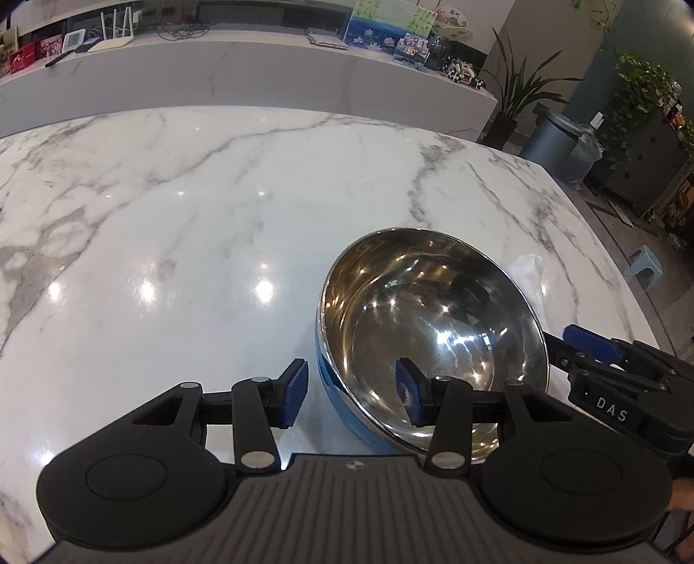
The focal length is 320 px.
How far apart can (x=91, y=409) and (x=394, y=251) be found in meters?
0.20

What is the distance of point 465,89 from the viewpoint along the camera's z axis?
4.074ft

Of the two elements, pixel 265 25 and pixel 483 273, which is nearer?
pixel 483 273

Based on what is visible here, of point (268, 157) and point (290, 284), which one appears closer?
point (290, 284)

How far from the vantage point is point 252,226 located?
0.25 metres

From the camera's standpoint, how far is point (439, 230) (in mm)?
311

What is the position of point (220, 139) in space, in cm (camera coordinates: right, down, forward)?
(-14.6, -16.4, 30.6)

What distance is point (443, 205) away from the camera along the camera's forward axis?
0.34 m

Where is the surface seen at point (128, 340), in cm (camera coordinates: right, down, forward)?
(-14.0, 3.2, 16.4)

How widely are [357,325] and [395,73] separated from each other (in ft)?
4.50

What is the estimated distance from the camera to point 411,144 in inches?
16.27

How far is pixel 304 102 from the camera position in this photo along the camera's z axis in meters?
1.19

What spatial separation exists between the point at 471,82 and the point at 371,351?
163.2cm

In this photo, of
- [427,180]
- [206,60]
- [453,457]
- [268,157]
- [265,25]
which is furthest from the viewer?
[265,25]

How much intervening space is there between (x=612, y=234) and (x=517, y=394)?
2.29m

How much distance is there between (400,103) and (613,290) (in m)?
1.23

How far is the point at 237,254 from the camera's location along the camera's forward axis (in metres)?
0.23

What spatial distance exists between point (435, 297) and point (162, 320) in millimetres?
168

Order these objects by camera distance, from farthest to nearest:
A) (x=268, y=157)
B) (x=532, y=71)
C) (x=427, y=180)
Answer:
(x=532, y=71) → (x=427, y=180) → (x=268, y=157)

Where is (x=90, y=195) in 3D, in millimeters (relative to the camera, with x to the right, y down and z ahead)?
(-242, -85, 215)

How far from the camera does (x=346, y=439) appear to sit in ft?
0.56

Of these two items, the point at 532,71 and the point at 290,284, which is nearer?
the point at 290,284

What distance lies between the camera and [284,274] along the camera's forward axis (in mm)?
227
